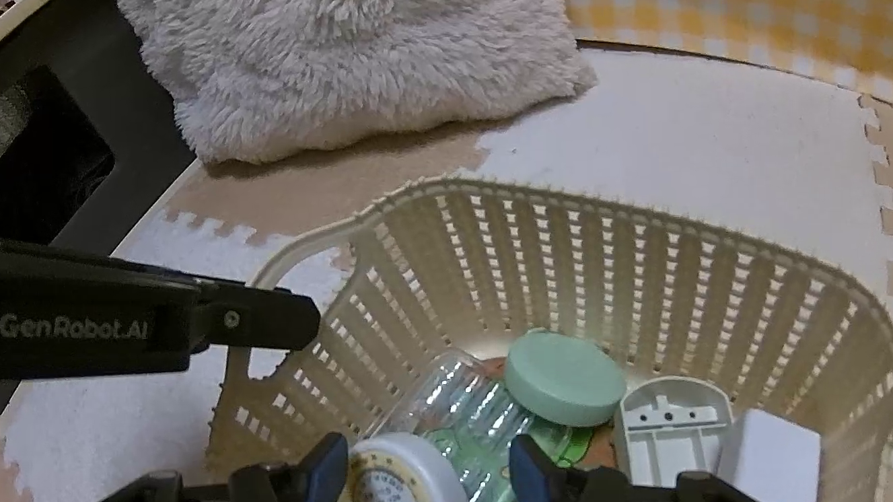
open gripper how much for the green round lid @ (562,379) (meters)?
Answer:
Something like 0.048 m.
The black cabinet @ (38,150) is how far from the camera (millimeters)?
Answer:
The camera is 339 mm from the black cabinet @ (38,150).
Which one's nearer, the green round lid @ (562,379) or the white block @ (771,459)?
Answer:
It's the white block.
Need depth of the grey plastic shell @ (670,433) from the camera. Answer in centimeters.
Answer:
17.3 cm or so.
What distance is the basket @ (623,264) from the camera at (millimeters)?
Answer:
Somewhere near 167 mm.
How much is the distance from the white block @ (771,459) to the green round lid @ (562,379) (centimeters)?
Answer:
Looks like 8.4 cm.
